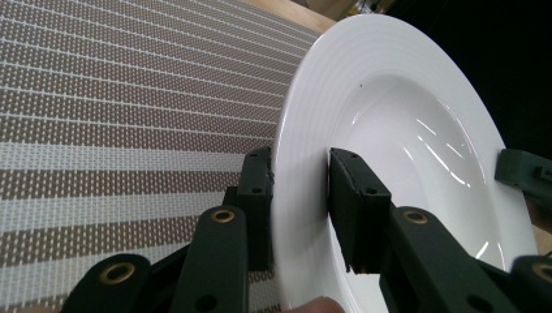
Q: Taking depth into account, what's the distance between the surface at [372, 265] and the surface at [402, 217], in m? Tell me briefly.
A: The estimated distance from the surface at [402, 217] to the surface at [372, 265] is 0.019 m.
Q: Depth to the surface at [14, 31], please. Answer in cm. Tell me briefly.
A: The distance from the camera to the surface at [14, 31] is 12.2 cm.
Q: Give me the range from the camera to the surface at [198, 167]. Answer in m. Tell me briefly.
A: Relative to the camera, the surface at [198, 167] sits at a depth of 0.141 m.
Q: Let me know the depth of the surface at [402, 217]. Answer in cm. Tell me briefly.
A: The surface at [402, 217] has a depth from the camera of 6.7 cm.
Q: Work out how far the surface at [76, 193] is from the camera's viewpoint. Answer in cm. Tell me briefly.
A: Looking through the camera, the surface at [76, 193] is about 10.6 cm away.
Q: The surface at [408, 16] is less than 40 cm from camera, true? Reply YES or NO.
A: NO
